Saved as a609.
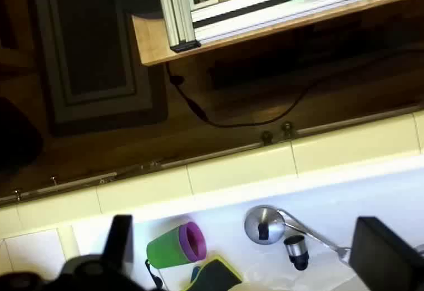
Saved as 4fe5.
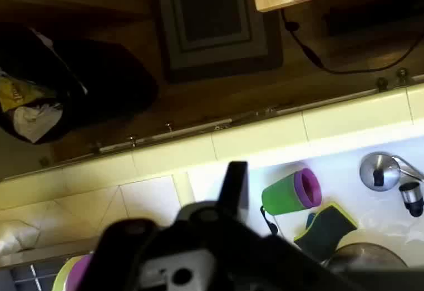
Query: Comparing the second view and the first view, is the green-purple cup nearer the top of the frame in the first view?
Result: No
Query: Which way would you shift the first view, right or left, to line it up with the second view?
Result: Right
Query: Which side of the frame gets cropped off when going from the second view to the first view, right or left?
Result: Left
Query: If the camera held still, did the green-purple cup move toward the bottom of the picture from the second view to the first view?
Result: Yes
